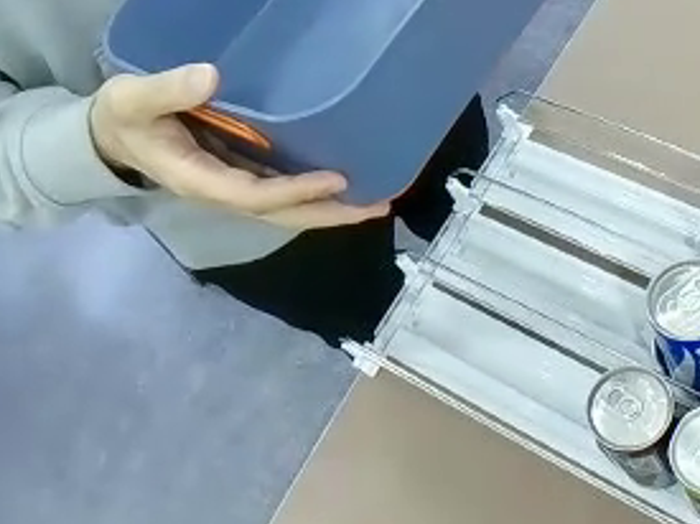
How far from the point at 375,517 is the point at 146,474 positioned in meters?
1.296

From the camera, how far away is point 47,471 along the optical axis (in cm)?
197.4

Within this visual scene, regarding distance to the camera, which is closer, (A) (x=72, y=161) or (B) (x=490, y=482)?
(A) (x=72, y=161)

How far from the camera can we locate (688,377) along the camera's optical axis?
0.540 metres

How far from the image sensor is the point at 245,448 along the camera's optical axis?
1.781 meters

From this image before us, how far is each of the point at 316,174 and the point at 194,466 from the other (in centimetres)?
145.6

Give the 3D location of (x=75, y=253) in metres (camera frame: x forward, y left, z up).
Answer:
(2.218, 0.685, 0.031)

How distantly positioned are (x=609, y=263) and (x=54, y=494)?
63.74 inches

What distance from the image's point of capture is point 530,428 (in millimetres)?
637

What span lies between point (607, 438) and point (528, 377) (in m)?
0.162

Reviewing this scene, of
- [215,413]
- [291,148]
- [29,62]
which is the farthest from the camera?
[215,413]

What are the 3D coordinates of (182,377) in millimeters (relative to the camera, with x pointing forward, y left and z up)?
(1918, 360, -238)

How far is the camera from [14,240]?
234.6 centimetres

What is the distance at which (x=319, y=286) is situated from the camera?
34.42 inches

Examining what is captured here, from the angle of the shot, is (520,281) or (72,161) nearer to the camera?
(72,161)

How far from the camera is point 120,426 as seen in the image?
6.347 feet

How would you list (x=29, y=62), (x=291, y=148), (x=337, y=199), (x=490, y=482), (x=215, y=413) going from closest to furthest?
(x=291, y=148) → (x=337, y=199) → (x=29, y=62) → (x=490, y=482) → (x=215, y=413)

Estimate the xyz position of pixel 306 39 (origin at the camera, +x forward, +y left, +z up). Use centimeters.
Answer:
(58.3, 3.1, 14.3)

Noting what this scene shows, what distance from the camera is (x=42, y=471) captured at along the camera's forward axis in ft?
6.501

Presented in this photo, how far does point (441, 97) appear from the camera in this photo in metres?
0.478

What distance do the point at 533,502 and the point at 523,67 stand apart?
143.9cm

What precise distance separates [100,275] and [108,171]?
66.93 inches

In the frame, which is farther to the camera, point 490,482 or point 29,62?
point 490,482
